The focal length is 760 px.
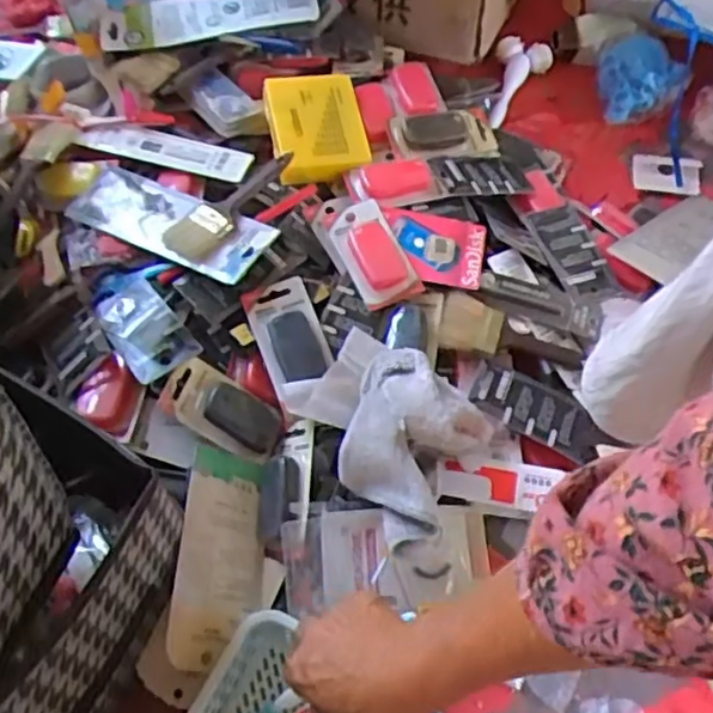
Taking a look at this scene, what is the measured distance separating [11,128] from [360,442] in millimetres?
498

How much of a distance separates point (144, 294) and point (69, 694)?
32.3 centimetres

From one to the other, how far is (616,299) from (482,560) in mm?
277

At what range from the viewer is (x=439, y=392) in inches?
22.24

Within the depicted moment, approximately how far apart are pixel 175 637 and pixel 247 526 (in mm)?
96

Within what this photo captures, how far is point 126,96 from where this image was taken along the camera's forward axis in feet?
2.561

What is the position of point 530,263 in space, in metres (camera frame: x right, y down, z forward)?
(0.161, -0.086, 0.701)

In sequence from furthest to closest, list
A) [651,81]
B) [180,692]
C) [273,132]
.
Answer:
[651,81]
[273,132]
[180,692]

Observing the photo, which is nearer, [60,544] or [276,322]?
[60,544]

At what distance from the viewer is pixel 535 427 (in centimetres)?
64.0

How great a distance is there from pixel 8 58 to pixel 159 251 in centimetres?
38.5

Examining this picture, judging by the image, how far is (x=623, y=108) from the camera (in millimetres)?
853

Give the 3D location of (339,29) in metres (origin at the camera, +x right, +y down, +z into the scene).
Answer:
(-0.019, -0.358, 0.828)

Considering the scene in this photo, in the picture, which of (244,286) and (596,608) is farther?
(244,286)

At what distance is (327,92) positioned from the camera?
76.1 centimetres

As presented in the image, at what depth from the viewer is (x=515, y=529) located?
1.982 feet

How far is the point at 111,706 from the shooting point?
560mm

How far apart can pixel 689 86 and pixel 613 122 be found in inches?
3.95

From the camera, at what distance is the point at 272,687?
55.8 cm

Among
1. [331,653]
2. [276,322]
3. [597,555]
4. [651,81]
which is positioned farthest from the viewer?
[651,81]

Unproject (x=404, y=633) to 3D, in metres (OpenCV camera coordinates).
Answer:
(0.028, 0.158, 0.431)

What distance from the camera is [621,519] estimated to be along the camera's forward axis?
0.988ft
